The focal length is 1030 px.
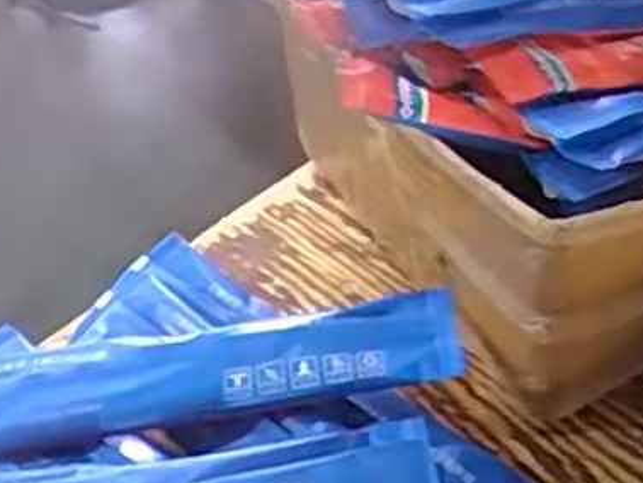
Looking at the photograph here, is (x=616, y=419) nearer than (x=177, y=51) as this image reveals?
Yes

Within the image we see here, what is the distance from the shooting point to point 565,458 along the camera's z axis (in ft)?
1.665

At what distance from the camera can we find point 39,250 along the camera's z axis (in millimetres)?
2127

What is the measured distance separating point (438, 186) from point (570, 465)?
0.506ft

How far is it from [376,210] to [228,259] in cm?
9.4

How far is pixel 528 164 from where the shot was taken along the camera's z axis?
1.506 ft

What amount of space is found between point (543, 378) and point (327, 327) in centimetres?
10.8

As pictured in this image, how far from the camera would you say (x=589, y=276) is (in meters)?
0.443

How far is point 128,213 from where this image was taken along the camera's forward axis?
82.46 inches

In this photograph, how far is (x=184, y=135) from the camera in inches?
82.02

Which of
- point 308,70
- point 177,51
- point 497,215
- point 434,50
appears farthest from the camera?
point 177,51

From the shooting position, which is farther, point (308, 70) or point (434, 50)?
point (308, 70)

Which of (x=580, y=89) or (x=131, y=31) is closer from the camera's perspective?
(x=580, y=89)

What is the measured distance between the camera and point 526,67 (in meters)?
0.471

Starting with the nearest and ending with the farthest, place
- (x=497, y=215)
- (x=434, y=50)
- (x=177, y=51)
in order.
(x=497, y=215), (x=434, y=50), (x=177, y=51)

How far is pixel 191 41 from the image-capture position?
209.0cm

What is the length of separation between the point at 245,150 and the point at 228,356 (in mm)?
1547

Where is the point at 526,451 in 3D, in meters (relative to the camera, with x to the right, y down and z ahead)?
(0.102, 0.104, 0.510)

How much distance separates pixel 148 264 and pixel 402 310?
0.162 m

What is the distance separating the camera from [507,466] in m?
0.504

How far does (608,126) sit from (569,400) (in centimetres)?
14.7

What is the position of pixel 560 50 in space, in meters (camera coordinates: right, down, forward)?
(0.116, -0.093, 0.492)

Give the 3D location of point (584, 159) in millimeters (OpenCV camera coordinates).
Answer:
(113, -35, 434)
